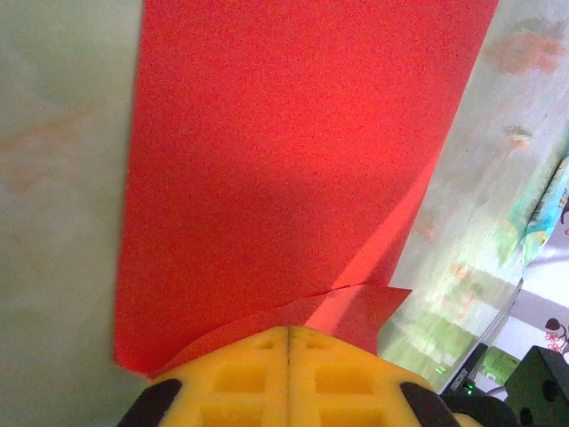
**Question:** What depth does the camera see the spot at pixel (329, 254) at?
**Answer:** about 4 in

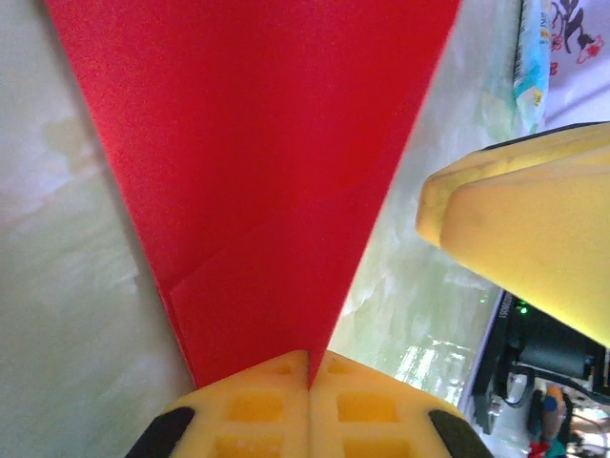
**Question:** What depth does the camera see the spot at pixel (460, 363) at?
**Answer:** about 10 in

